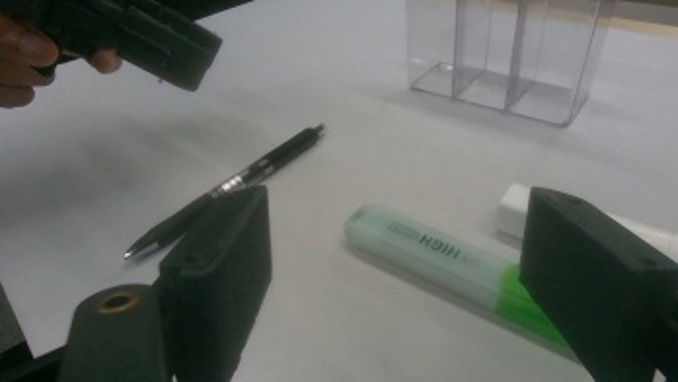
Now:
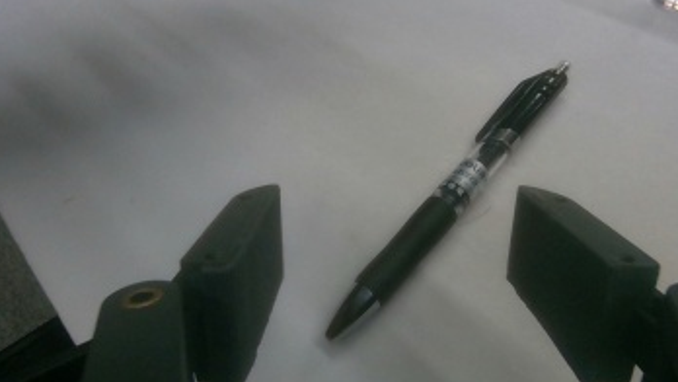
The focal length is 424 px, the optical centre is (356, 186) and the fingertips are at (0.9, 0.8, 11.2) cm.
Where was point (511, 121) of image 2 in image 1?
[269, 156]
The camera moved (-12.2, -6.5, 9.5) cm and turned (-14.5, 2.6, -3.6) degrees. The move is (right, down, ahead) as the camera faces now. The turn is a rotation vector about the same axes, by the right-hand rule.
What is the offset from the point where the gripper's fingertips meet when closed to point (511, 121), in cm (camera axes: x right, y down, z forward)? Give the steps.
In image 1: (269, 156)
Lens distortion: small
Without the rotation = (269, 156) rotated by (14.5, -2.6, 3.6) degrees = (249, 36)
Disparity in x = 249 − 511 = -262 px
Pixels from centre = 249 − 356 = -107 px
Depth = (focal length × move right − pixels from centre × move ahead) / disparity = (424 × (-12.2) − (-107) × 9.5) / (-262) = (-5172.8 − (-1016.5)) / (-262) = -4156.3 / (-262) = 15.9 cm
Right of the camera = (x − centre x) × depth / focal length = (511 − 356) × 15.9 / 424 = 5.8 cm
Down from the camera = (y − centre y) × depth / focal length = (121 − 186) × 15.9 / 424 = -2.4 cm
From the fingertips = (right, down, depth) − fingertips = (5.8, -2.4, 15.9) − (0.9, 0.8, 11.2) = (4.9, -3.2, 4.7) cm
Between the fingers? no
